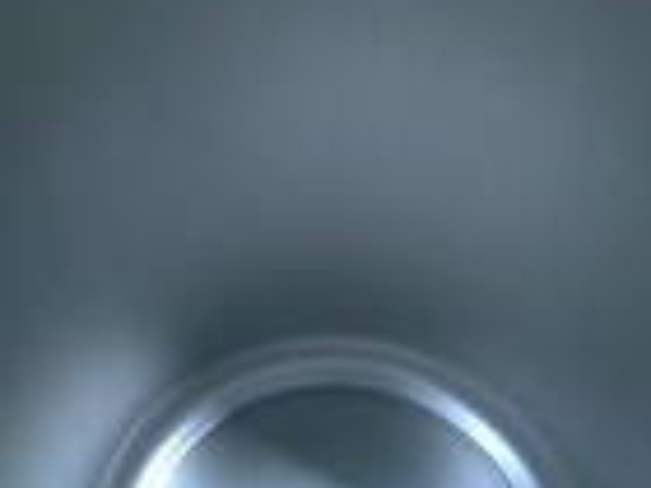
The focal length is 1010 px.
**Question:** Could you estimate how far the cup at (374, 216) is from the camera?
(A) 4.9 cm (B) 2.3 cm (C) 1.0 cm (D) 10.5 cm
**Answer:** D

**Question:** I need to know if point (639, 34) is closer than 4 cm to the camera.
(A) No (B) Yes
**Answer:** A

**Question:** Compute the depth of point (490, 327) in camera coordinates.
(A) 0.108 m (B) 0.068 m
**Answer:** A

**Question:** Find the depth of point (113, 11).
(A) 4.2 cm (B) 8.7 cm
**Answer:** B

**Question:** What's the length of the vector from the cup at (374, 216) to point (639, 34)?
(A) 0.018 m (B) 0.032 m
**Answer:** B

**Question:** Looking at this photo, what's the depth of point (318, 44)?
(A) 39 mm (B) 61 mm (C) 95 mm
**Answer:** C

